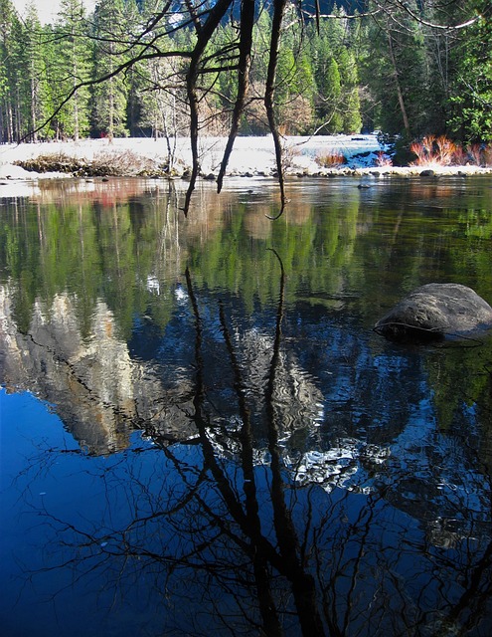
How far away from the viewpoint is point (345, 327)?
6.05 metres

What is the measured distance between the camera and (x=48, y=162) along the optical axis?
41062 mm

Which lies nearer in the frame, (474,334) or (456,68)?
(474,334)

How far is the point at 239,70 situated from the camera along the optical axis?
4176mm

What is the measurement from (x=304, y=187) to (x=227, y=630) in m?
25.3

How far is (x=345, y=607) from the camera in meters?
2.45

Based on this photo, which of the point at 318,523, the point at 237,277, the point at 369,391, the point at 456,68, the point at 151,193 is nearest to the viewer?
the point at 318,523

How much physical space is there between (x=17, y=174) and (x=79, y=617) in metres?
38.3

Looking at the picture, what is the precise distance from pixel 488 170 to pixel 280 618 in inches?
1433

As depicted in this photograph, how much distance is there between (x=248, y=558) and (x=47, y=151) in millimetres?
43746

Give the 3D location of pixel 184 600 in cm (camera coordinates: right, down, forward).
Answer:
(-25, 115, 252)

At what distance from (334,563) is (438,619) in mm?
485

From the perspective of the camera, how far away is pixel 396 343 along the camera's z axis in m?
5.54

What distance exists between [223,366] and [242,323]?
1.27m

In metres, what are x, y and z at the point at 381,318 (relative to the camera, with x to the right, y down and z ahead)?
(1.37, -0.01, 6.27)

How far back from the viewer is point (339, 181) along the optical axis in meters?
31.0

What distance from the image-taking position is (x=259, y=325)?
624 centimetres

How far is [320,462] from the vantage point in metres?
3.57

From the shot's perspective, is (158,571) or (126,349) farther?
(126,349)

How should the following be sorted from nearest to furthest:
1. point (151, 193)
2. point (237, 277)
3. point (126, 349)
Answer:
point (126, 349), point (237, 277), point (151, 193)

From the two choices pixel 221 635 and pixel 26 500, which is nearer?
pixel 221 635

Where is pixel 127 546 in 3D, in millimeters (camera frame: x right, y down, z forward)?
(-546, 1053, 2857)

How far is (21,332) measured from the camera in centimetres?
607
